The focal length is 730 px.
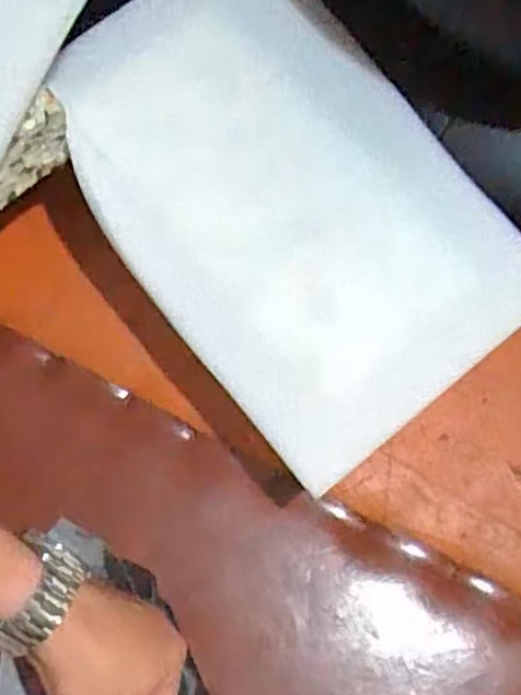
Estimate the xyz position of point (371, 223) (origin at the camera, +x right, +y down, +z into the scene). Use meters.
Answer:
(0.080, -0.088, 0.541)

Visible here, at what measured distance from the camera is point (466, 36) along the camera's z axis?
519mm

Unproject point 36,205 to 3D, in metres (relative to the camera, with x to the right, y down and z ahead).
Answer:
(-0.171, -0.107, 0.559)

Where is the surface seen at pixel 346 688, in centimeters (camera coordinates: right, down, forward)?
(6.0, 24.0, 49.9)

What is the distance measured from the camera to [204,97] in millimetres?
551

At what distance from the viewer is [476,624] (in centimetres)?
52.1

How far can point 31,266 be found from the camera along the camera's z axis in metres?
0.56

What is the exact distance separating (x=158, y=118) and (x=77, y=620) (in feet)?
1.18

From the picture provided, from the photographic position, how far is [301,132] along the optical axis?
21.72 inches

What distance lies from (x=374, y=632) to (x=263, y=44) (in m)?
0.43

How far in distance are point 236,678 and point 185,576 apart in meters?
0.08

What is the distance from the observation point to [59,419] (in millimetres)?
572

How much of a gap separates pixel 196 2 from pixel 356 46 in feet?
0.41

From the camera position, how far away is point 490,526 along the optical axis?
54.2cm

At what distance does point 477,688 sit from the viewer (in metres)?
0.50

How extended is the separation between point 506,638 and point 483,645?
0.73 inches

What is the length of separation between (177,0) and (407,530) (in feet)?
1.43

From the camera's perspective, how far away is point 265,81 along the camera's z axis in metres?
0.55
